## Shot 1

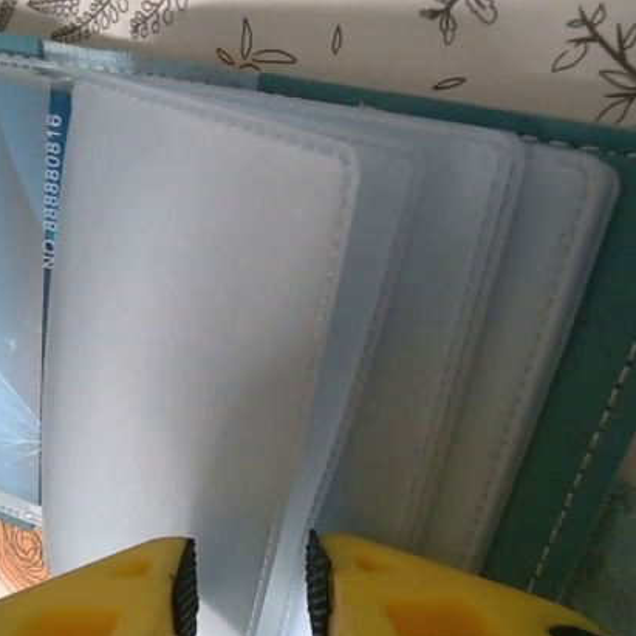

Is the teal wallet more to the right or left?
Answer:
right
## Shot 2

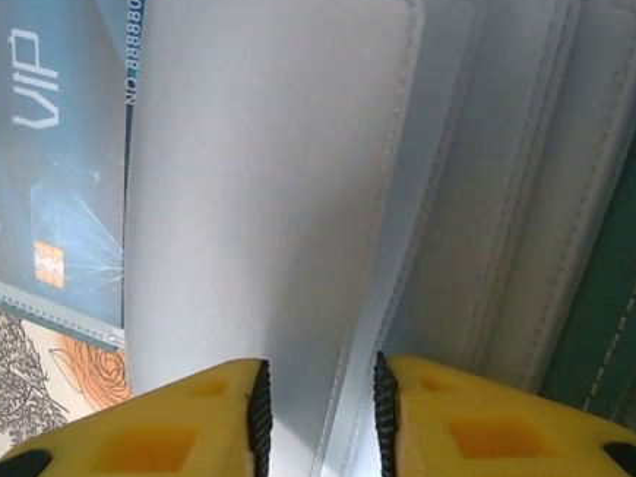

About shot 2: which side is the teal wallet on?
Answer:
right
